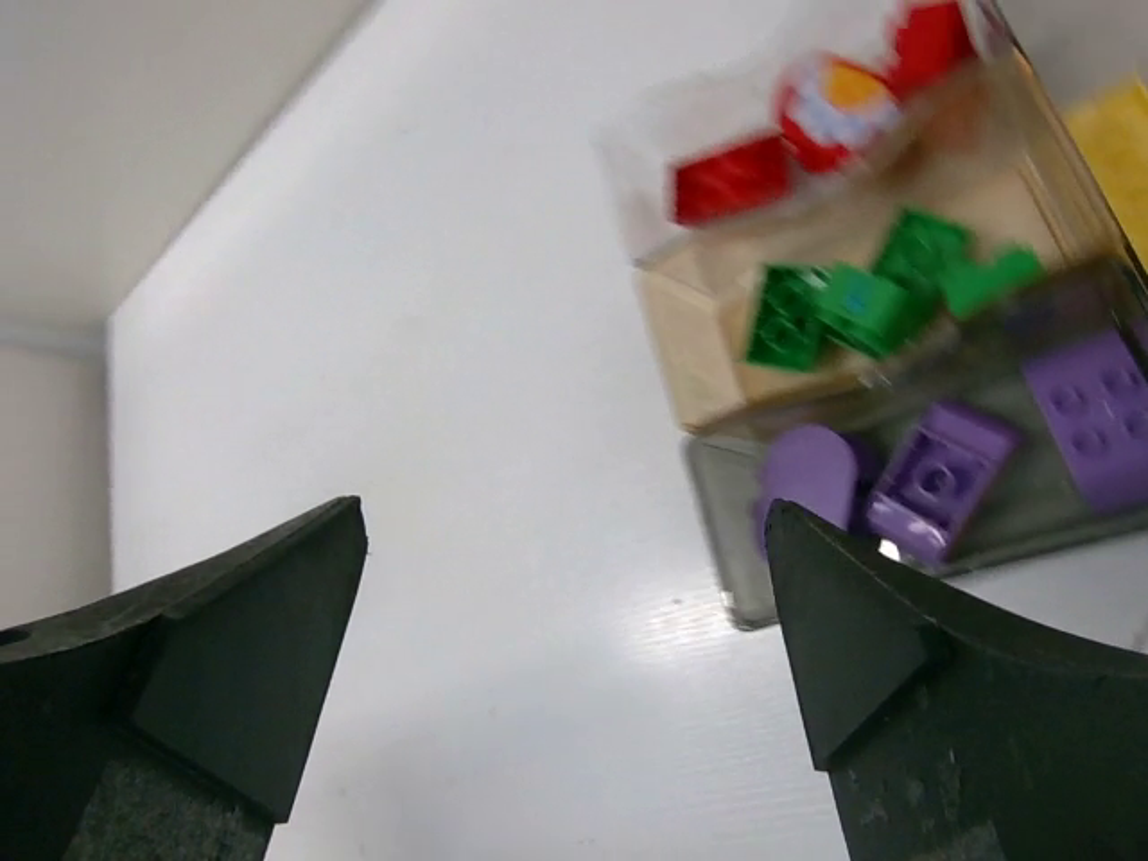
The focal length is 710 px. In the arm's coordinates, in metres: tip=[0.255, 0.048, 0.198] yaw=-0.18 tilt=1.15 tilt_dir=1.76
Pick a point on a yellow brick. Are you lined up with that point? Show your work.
Yellow brick: at (1113, 135)
Where the gripper would land if lowered vertically: (876, 523)
Gap right in the picture ≈ 0.096 m
Gap up in the picture ≈ 0.137 m
Picture right, in the arm's axes = (cos(yaw), sin(yaw)) = (cos(-0.18), sin(-0.18)) = (0.984, -0.179)
Picture up, in the arm's axes = (-sin(yaw), cos(yaw)) = (0.179, 0.984)
Move = gap right × picture right + gap up × picture up = 0.096 × (0.984, -0.179) + 0.137 × (0.179, 0.984) = (0.119, 0.118) m
Target = tip + move = (0.255, 0.048) + (0.119, 0.118) = (0.374, 0.166) m
Length of the move = √(0.119² + 0.118²) = 0.168 m
Lined up (within 0.02 m)? 0.168 ≥ 0.02, so no
